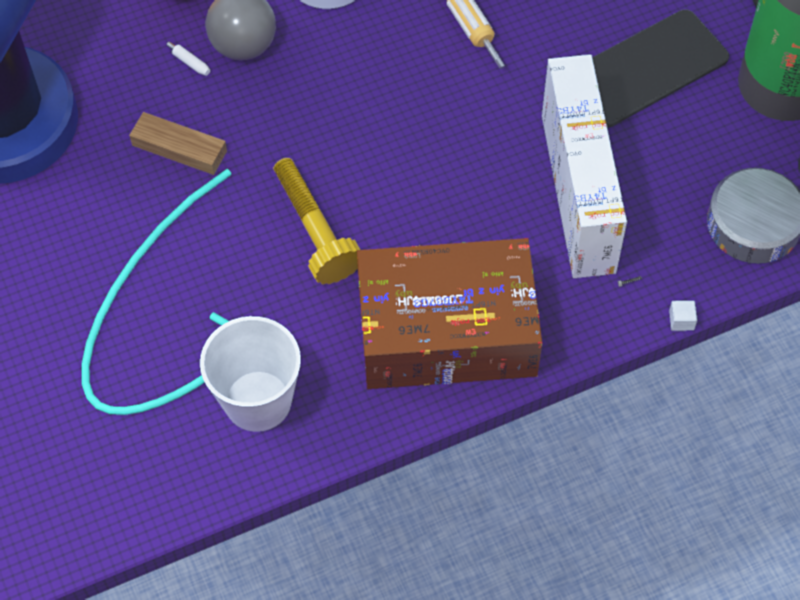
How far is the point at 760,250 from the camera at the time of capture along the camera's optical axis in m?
1.52

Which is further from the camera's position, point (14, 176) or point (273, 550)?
point (273, 550)

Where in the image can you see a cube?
(683, 315)

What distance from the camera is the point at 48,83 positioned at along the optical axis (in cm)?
160.7

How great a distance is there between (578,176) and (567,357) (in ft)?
0.52

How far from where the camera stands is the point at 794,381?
8.201 ft

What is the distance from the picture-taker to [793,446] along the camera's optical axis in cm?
245.1

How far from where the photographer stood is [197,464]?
146.1 centimetres

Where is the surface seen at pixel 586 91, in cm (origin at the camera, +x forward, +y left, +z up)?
(152.8, -16.6, 18.5)

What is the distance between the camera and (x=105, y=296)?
1539mm

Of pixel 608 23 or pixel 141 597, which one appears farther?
pixel 141 597

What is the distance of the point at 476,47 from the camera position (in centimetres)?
166.5

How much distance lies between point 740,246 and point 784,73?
0.17 m

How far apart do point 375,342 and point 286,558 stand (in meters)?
1.00

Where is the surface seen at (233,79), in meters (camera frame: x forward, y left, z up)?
(1.650, 0.160, 0.212)

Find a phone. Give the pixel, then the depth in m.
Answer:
(655, 64), 1.644 m

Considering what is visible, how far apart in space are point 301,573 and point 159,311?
0.92 m

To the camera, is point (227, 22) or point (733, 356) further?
point (733, 356)

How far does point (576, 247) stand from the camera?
1.50 metres
